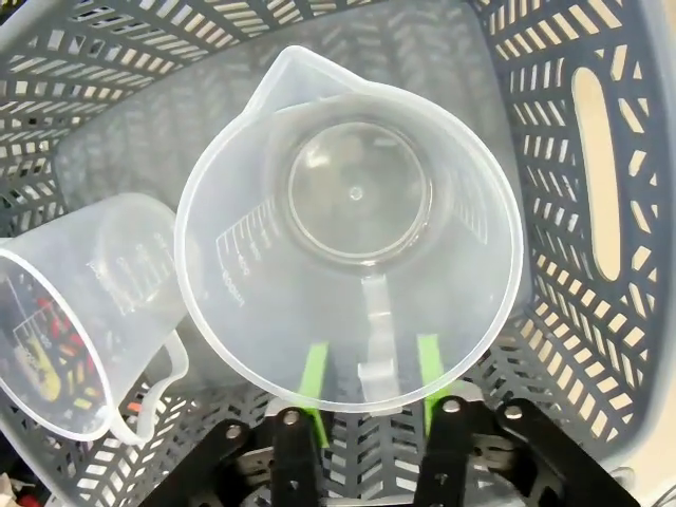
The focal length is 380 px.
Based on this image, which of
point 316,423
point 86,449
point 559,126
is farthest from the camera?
point 86,449

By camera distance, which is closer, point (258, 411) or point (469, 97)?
point (469, 97)

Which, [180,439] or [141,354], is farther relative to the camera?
[180,439]

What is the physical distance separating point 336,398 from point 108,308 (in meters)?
0.091

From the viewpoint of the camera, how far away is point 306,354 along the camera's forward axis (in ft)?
0.434

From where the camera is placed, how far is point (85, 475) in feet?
0.556

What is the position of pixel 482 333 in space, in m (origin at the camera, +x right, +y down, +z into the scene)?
(0.041, 0.021, 0.104)

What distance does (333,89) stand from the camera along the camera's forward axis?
0.276 feet

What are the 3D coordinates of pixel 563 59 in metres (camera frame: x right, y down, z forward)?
(0.085, -0.076, 0.114)

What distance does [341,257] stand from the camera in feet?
0.698

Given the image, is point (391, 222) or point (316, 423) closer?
point (316, 423)

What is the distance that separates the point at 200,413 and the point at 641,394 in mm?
249

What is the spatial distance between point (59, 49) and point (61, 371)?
0.154 meters

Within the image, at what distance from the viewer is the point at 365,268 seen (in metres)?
0.209

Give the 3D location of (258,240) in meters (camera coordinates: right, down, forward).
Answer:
(-0.035, -0.008, 0.160)

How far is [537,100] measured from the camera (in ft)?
0.487

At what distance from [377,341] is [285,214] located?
8.8 centimetres

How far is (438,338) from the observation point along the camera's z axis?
12.6 cm

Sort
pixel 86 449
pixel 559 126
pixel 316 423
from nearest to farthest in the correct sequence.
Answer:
pixel 316 423, pixel 559 126, pixel 86 449

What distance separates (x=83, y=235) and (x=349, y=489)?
16.0 centimetres

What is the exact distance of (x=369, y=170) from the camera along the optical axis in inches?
7.81

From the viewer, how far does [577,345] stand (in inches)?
6.64

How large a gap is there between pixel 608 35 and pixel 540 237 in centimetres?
12.7
